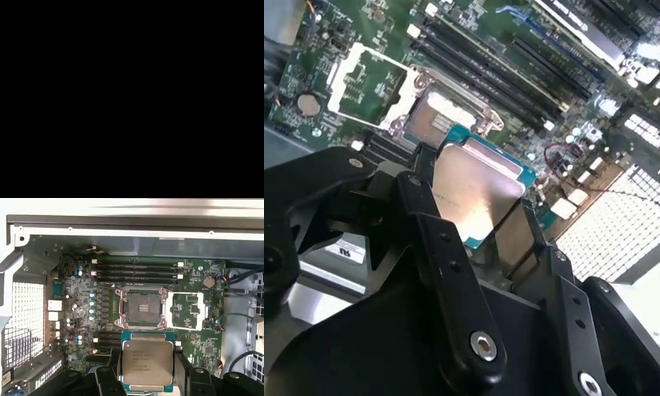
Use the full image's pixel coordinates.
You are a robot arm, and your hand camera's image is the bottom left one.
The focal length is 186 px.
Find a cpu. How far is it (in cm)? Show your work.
Pixel: (146, 361)
Endpoints: (145, 390), (145, 332)
Size in pixels = 390 - 332 = 58 px
True size ~ 4.9 cm
Distance from the camera = focal length * true size / size in pixels = 186 * 4.9 / 58 = 15.7 cm
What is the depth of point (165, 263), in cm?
32.9
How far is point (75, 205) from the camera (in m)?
0.180
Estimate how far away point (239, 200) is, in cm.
17.4
